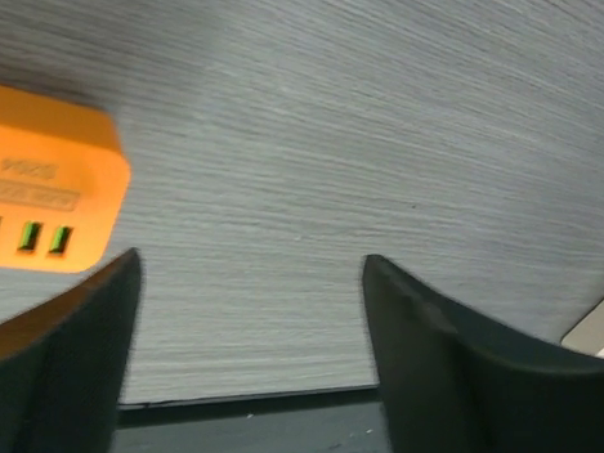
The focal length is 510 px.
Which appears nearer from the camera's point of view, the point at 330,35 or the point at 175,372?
the point at 330,35

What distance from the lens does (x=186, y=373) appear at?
274 mm

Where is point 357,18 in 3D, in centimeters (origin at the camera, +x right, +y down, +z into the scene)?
(2.2, -8.2, 19.7)

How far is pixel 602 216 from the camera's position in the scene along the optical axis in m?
0.381

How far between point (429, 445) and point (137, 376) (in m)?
0.195

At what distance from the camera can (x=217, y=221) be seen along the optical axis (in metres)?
0.224

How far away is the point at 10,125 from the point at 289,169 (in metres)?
0.118

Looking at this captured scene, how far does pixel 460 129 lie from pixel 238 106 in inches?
4.86

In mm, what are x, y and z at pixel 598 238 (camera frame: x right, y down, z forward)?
(225, 9, 399)

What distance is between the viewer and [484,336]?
88 millimetres

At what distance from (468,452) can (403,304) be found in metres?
0.037

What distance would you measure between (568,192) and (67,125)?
313 mm

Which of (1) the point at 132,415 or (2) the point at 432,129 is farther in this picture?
(1) the point at 132,415

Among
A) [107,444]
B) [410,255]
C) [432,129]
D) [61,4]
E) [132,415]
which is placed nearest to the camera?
[107,444]

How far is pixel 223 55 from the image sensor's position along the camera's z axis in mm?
181

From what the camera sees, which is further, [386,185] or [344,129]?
[386,185]

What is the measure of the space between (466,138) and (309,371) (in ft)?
0.559

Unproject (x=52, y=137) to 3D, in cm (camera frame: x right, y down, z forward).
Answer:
(-7.2, -2.6, 14.0)

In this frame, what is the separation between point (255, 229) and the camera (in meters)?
0.237

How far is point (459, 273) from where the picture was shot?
0.339 m

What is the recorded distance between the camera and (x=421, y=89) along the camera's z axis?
234mm

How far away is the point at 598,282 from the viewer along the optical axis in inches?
17.55

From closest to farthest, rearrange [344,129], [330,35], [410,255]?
[330,35] → [344,129] → [410,255]
